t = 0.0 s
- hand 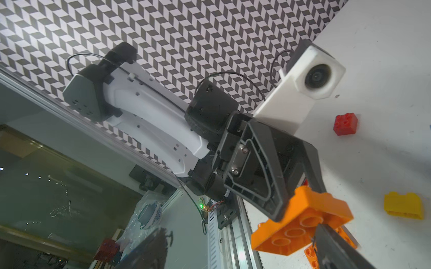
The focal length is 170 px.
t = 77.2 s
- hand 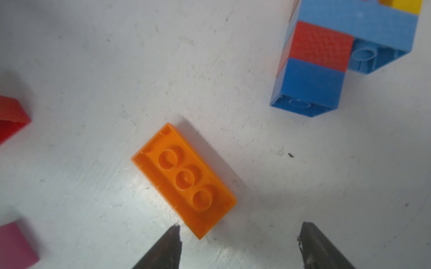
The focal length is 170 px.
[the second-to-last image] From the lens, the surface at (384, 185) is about two hundred four millimetres away.
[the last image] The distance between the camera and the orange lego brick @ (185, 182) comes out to one hundred thirteen millimetres.
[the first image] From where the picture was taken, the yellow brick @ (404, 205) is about one hundred seventy-one millimetres away.
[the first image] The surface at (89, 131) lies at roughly five hundred ninety-four millimetres from the camera.
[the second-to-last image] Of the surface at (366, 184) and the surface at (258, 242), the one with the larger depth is the surface at (366, 184).
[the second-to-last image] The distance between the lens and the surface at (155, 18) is five hundred fifty-one millimetres.
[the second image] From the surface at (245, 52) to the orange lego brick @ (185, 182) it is ninety-three millimetres.
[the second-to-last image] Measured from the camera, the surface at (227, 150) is one hundred fifty-seven millimetres away.
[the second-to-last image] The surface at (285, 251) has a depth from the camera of one hundred thirteen millimetres.
